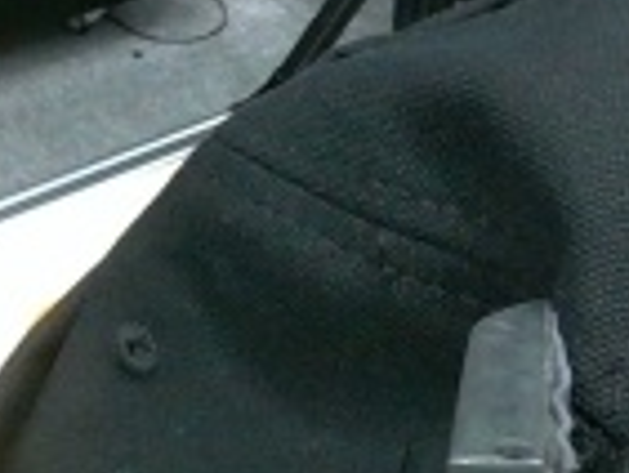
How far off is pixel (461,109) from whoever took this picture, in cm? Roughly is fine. About 13 cm.
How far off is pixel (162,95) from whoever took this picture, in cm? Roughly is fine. About 173 cm.
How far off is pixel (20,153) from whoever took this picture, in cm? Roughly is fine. About 162 cm.
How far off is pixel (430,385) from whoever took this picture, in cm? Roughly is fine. About 13 cm.
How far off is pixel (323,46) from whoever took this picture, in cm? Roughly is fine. About 164 cm.
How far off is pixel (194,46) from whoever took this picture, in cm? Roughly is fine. About 182 cm.
